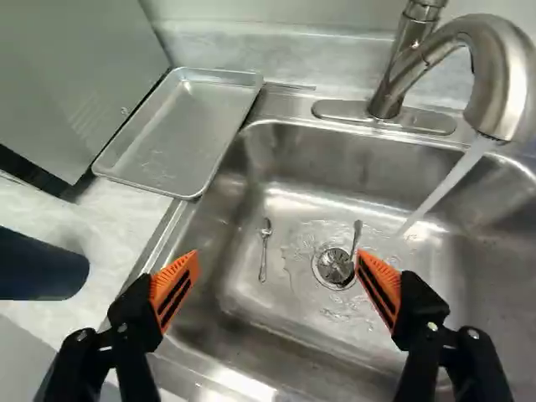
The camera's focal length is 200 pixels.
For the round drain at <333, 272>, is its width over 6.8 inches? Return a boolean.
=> false
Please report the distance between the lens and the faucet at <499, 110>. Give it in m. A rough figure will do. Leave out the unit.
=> 0.14
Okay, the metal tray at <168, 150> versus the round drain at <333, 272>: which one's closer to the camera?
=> metal tray
